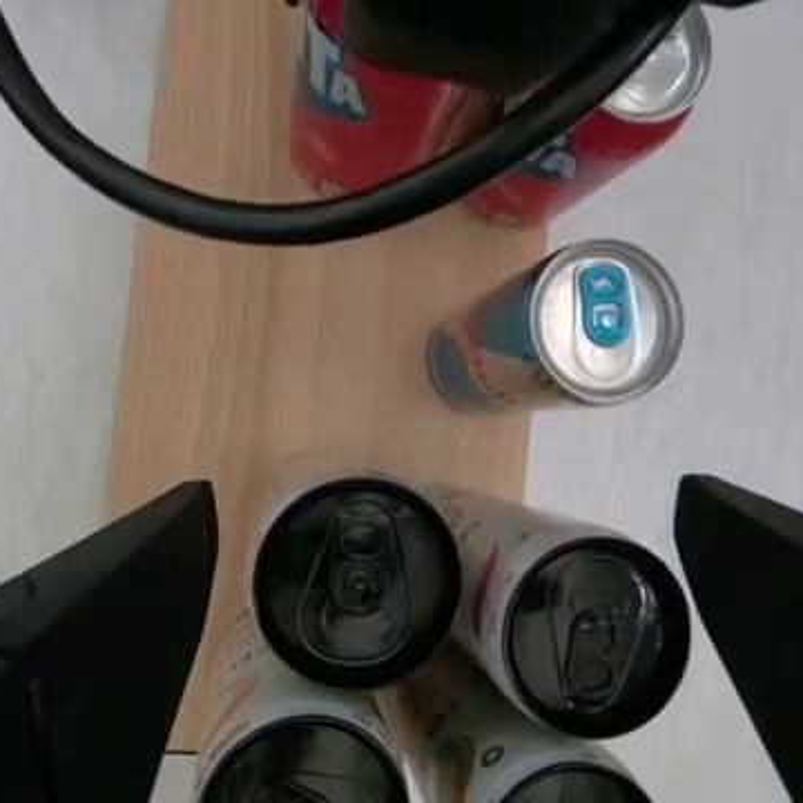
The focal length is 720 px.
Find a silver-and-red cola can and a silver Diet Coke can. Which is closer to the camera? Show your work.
Silver-and-red cola can: pixel (639, 119), depth ~ 23.7 cm
Silver Diet Coke can: pixel (485, 757), depth ~ 20.1 cm
Compare the depths: 20.1 < 23.7
Closer to the camera: silver Diet Coke can
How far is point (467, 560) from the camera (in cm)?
22.6
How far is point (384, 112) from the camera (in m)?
0.250
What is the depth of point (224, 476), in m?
0.330
